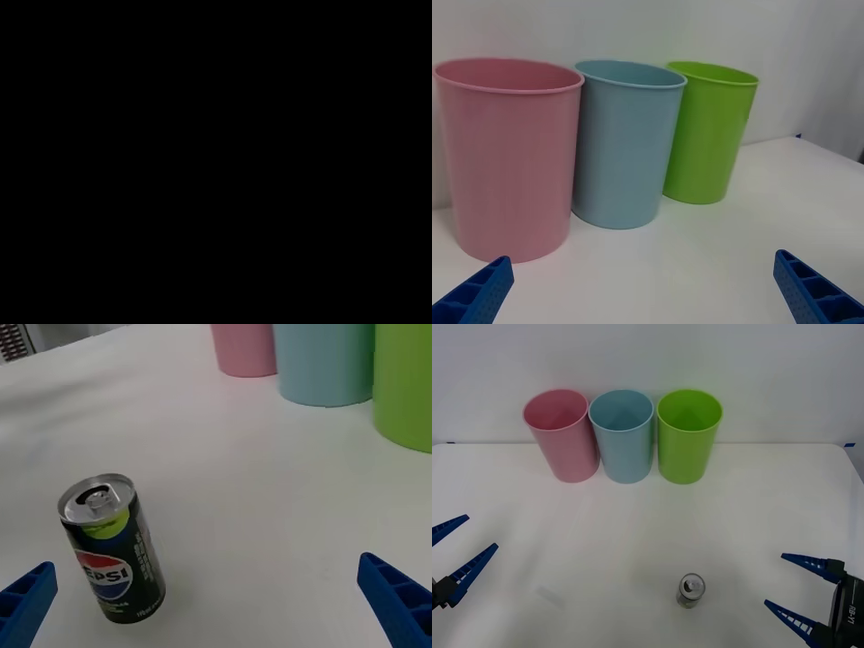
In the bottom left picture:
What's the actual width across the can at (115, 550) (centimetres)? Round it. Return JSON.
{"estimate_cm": 5}

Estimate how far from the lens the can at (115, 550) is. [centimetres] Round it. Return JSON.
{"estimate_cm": 26}

